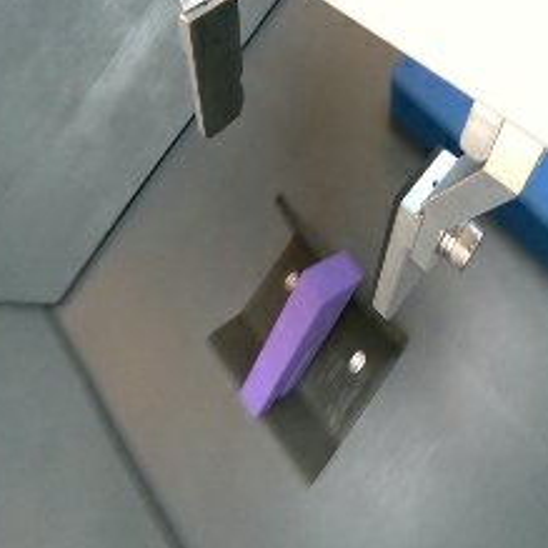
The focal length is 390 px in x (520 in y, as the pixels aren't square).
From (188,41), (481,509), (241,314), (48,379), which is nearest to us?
(188,41)

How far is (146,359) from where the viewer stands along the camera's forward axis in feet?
1.239

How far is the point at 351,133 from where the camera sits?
0.360m

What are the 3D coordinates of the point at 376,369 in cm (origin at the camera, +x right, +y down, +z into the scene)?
(8.3, 5.7, 31.4)

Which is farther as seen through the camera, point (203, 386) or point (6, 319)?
point (6, 319)

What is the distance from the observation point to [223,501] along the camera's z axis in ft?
1.102

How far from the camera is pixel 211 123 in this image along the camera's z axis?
0.533 ft

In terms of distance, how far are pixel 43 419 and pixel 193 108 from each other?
0.869ft

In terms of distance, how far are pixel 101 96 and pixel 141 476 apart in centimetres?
27.3

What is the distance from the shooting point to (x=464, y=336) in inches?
12.07

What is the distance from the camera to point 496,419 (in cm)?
29.2

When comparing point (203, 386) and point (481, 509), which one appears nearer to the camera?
point (481, 509)

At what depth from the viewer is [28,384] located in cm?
36.8

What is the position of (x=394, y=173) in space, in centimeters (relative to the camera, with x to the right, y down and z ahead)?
(10.6, -6.6, 34.3)

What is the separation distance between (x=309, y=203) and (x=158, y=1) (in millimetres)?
206

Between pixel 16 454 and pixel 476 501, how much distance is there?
37.4 centimetres

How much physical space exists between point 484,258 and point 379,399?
0.394ft

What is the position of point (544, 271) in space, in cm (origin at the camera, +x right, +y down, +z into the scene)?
(21.0, -0.1, 29.9)

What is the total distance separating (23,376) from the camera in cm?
37.1

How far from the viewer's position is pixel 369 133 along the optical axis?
13.98 inches

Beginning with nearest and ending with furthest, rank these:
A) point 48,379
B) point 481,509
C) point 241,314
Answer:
point 481,509 → point 241,314 → point 48,379

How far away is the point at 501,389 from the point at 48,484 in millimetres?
371
